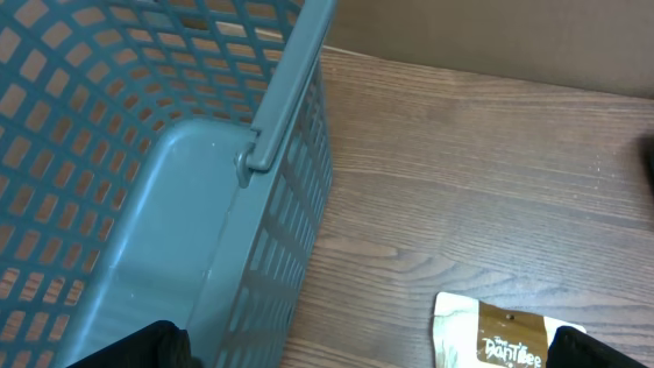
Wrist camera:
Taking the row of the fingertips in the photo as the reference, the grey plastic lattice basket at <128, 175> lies above it.
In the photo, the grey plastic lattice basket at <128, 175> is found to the left of the gripper.
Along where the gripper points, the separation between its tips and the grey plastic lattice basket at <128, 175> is 33.1 cm.
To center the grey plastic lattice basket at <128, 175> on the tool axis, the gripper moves 26.8 cm to the left and 8.0 cm down.
